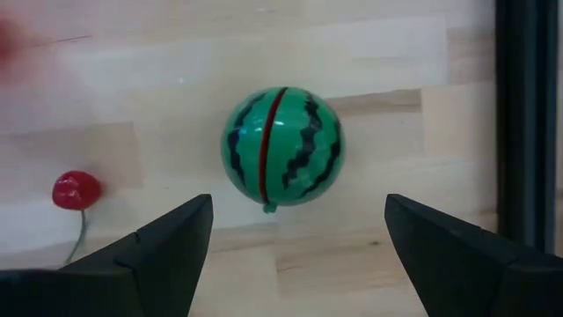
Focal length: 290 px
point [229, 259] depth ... 8 inches
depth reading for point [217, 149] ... 7 inches
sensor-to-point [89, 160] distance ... 7 inches
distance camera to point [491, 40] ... 7 inches
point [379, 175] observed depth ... 7 inches
